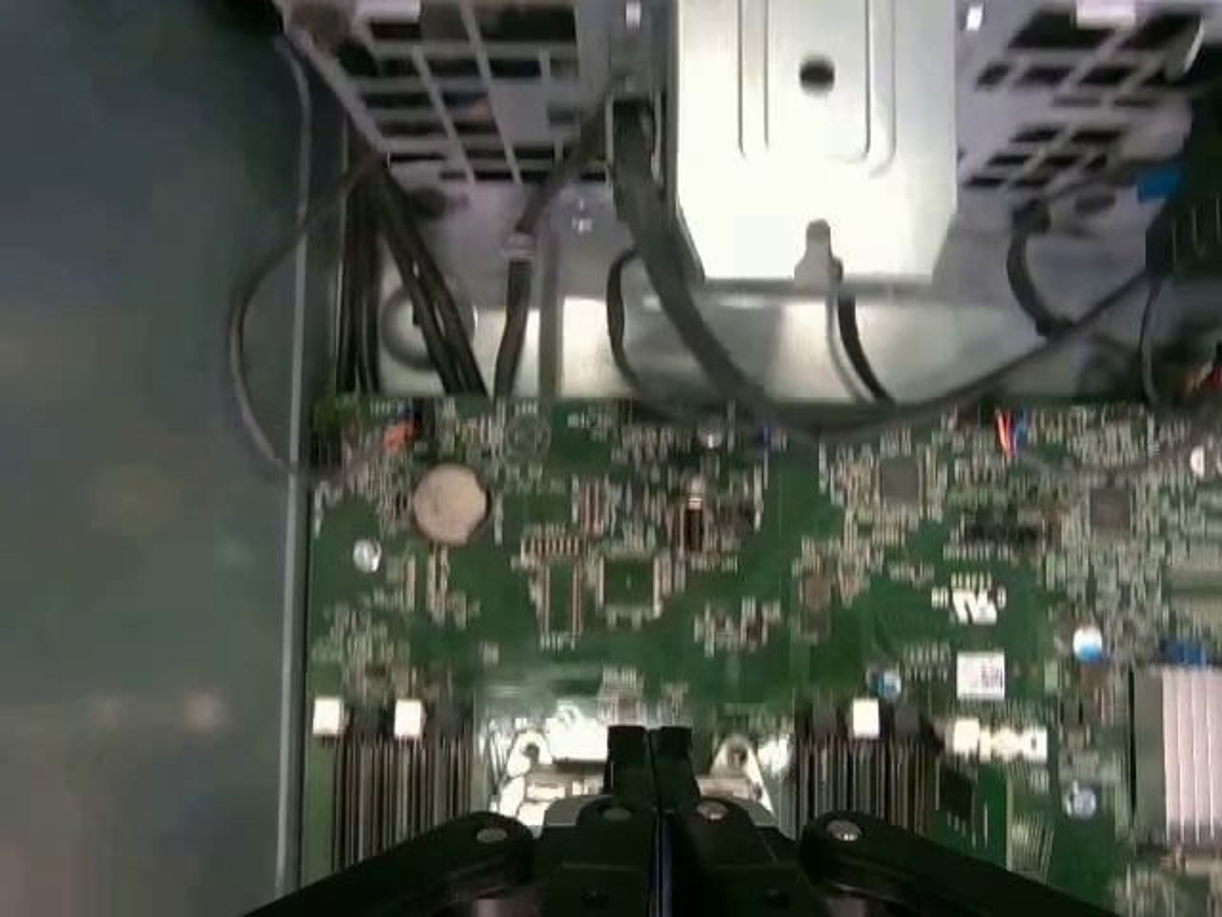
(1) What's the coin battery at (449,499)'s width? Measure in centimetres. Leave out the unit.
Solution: 2.1
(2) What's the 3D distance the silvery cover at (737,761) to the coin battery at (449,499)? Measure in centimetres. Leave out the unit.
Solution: 10.5
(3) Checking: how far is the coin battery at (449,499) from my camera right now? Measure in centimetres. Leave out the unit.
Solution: 20.3
